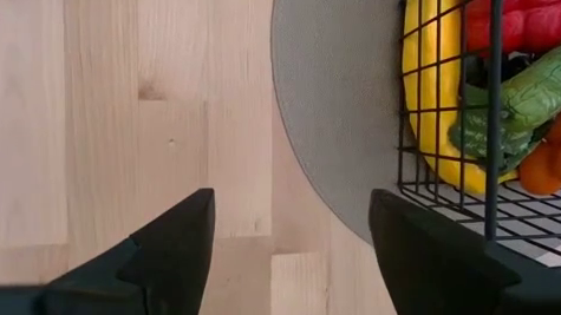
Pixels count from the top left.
- With the camera held level facing south, which way from centre lies the red pepper @ (523,0), west or east?
= west
- Which side border of the image, left or right, has more space between it and the cucumber @ (541,84)?
= left
- Treating the image as a 2D array with row 0 at the bottom, is the cucumber @ (541,84) in a higher-numbered row than the red pepper @ (523,0)?
= no
- Is the horizontal gap from the banana @ (422,37) to the left edge bigger than half the image width?
= yes
- If a marble started at the banana @ (422,37) and rolled straight toward the left edge of the photo, would it cross the photo's centre line?
= yes
- Gripper yanks the cucumber @ (541,84) sideways, camera view: which way does it go, left or right?
= left
